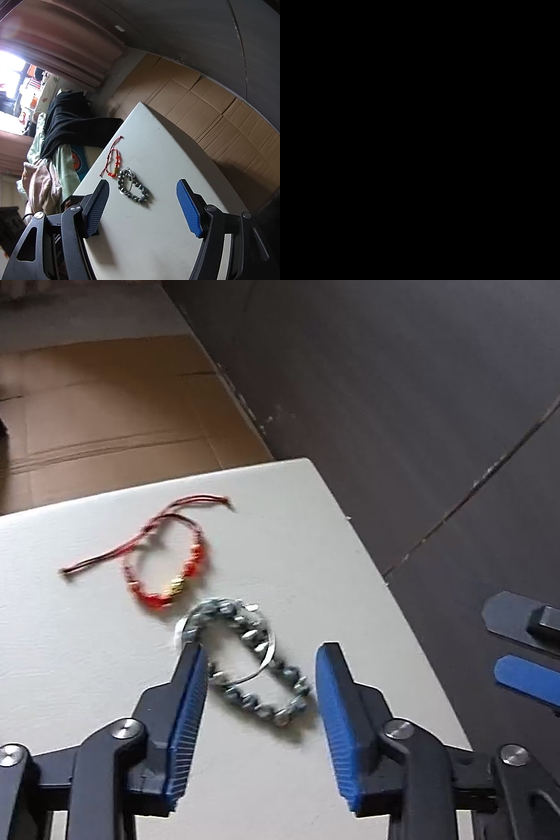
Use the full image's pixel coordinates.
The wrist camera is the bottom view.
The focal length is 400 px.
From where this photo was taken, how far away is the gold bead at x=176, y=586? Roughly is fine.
211 mm

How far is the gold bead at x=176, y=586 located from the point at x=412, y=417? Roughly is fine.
524 mm

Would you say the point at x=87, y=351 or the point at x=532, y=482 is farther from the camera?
the point at x=87, y=351

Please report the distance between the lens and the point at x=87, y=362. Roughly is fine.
904 mm

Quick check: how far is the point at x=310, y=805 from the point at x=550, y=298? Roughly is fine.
587 mm

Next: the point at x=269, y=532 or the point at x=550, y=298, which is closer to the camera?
the point at x=269, y=532

